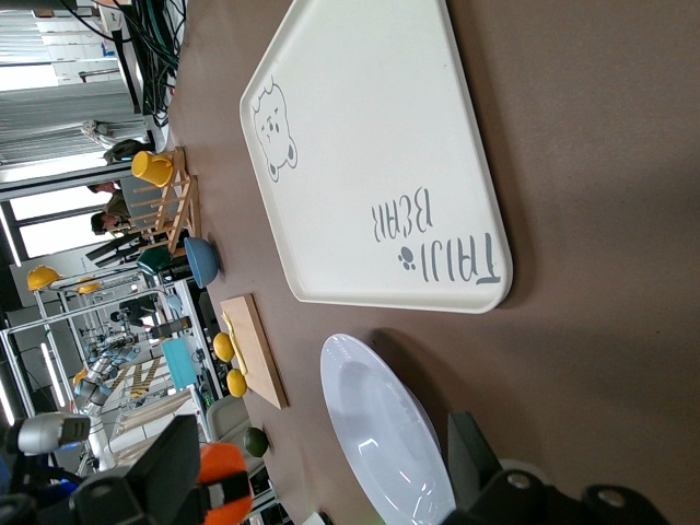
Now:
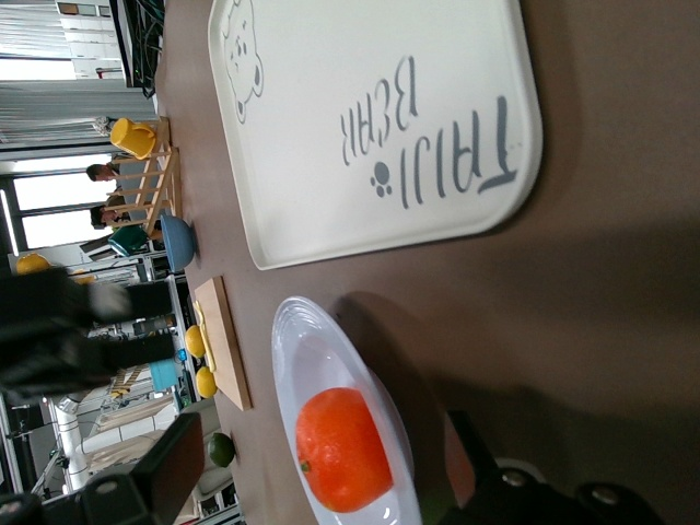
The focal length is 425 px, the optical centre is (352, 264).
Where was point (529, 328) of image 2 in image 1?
[513, 368]
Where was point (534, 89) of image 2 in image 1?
[506, 237]
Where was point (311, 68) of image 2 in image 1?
[343, 166]
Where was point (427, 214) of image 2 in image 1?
[442, 289]
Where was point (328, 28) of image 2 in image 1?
[358, 145]
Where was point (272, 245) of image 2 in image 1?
[310, 284]
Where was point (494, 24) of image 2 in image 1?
[481, 192]
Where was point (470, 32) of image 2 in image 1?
[466, 190]
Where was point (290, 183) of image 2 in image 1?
[326, 240]
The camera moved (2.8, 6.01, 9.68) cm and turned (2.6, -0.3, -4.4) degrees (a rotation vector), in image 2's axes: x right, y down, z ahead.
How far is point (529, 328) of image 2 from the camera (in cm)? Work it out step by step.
In image 1: (513, 368)
Lens distortion: small
Without the rotation = (513, 368) rotated by (-2.6, 0.3, 4.4) degrees = (508, 401)
Disparity in y = 401 − 328 = 73 px
Pixels from centre = 401 − 264 = 137 px
Depth = (focal length × move down − pixels from centre × move ahead) / disparity = (425 × 6.01 − 137 × 9.68) / 73 = (2554.25 − 1326.16) / 73 = 1228.09 / 73 = 16.8 cm
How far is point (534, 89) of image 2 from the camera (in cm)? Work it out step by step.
In image 1: (506, 237)
Lens distortion: small
Without the rotation = (506, 237) rotated by (-2.6, 0.3, 4.4) degrees = (509, 268)
Disparity in y = 268 − 89 = 179 px
Pixels from centre = 268 − 264 = 4 px
Depth = (focal length × move down − pixels from centre × move ahead) / disparity = (425 × 6.01 − 4 × 9.68) / 179 = (2554.25 − 38.72) / 179 = 2515.53 / 179 = 14.1 cm
